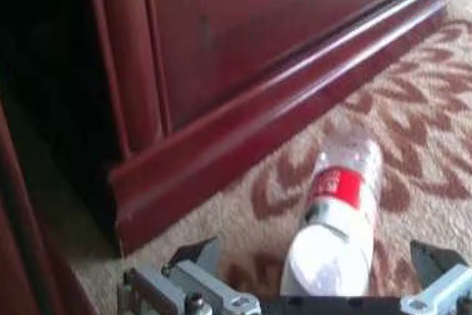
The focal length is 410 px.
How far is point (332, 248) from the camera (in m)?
0.300
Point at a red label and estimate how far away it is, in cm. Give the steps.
Location: (337, 183)
Opposite edges: (314, 180), (360, 190)
Size in pixels = √((360 − 314)² + (190 − 180)²) = 47 px
Physical size ≈ 4.1 cm
Distance = focal length × physical size / size in pixels = 410 × 4.1 / 47 = 35.8 cm
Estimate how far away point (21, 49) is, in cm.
49.4
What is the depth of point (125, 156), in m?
0.353
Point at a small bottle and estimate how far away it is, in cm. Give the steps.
Location: (327, 264)
Opposite edges: (307, 210), (377, 220)
Size in pixels = √((377 − 307)² + (220 − 210)²) = 71 px
Physical size ≈ 5.6 cm
Distance = focal length × physical size / size in pixels = 410 × 5.6 / 71 = 32.3 cm
